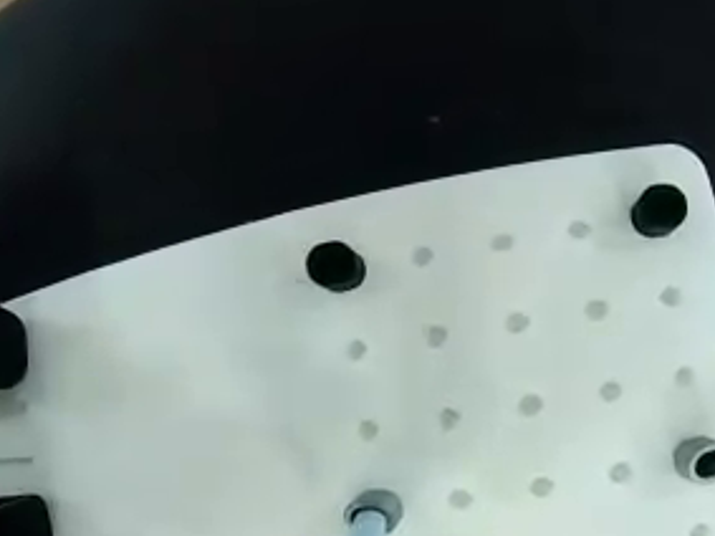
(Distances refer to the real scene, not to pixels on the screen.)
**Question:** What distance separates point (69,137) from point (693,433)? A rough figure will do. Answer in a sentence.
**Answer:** I'd say 225 millimetres.

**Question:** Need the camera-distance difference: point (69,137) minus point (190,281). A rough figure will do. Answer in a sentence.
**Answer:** Point (69,137) is farther by 36 millimetres.

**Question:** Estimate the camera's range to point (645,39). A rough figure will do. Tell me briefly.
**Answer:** Maybe 133 millimetres.

